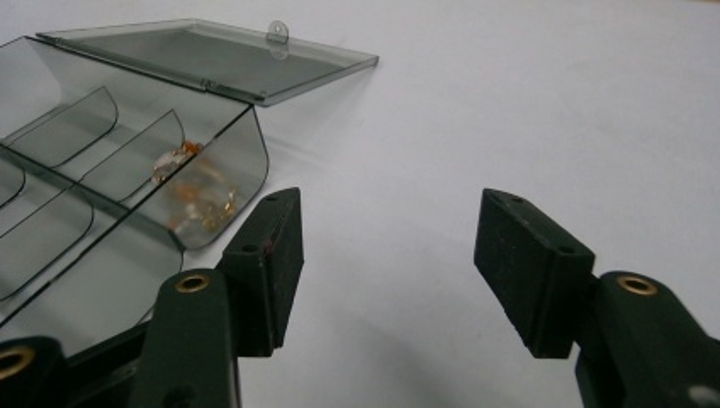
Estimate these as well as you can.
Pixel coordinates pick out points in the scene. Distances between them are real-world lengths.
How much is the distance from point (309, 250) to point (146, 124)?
14.0 cm
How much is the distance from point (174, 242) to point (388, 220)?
9.1 cm
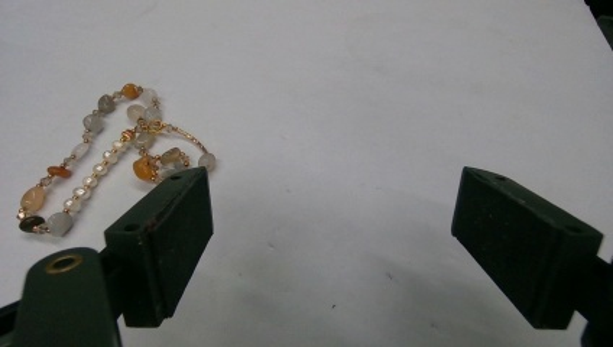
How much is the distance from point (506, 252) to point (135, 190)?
13.9 cm
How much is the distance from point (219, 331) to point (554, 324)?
9.1 cm
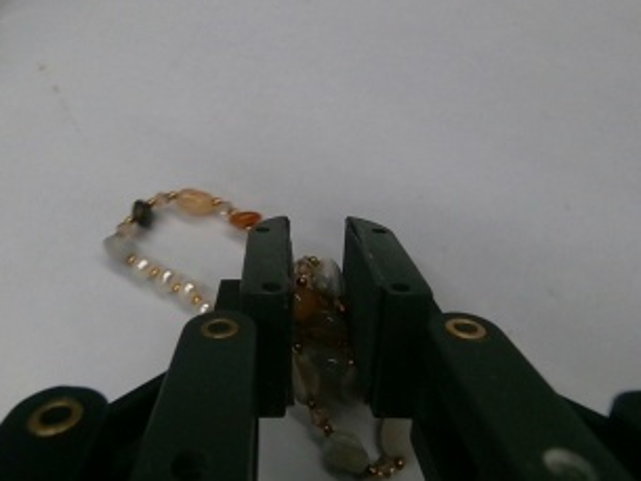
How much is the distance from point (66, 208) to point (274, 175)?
6.1 cm
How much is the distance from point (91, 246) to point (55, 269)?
1.1 cm
